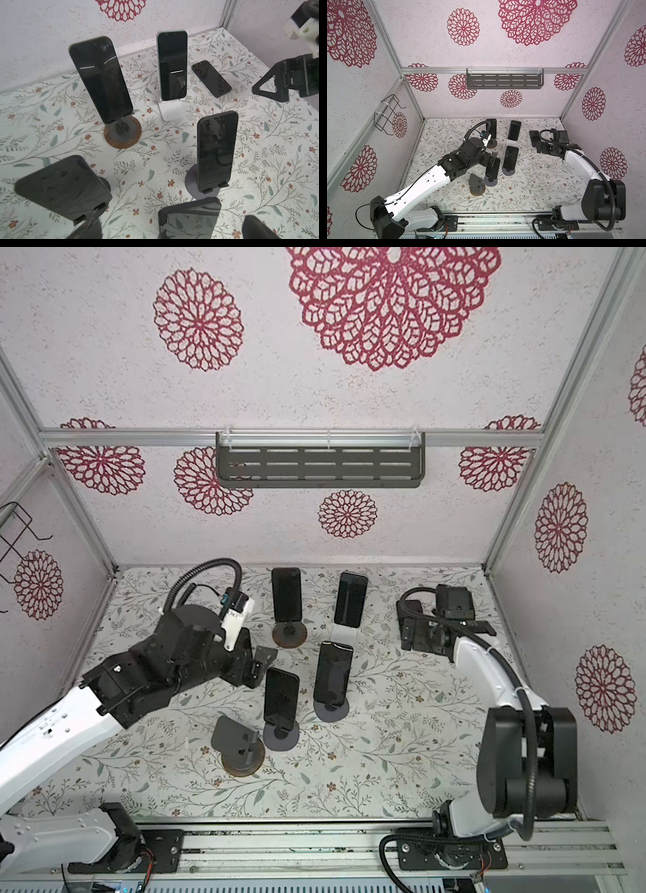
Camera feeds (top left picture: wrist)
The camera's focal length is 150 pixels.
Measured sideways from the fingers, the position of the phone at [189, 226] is 1.9 centimeters to the right.
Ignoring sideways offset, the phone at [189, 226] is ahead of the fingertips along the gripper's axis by 6.1 centimeters.
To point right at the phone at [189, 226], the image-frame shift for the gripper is down.
